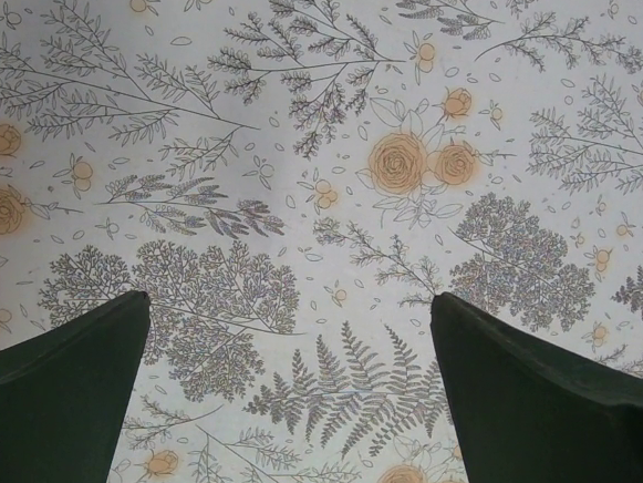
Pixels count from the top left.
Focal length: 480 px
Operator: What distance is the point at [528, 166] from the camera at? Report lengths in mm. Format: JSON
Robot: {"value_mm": 334}
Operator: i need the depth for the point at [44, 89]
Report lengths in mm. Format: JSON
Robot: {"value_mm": 252}
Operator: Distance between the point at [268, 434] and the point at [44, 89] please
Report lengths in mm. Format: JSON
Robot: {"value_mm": 253}
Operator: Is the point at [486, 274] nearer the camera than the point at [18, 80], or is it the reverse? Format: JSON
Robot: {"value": "point at [18, 80]"}
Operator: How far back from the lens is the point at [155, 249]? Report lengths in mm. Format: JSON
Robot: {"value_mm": 282}
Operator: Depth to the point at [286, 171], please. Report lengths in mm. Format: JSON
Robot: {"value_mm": 293}
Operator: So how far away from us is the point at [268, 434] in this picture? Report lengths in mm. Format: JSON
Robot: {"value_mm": 321}
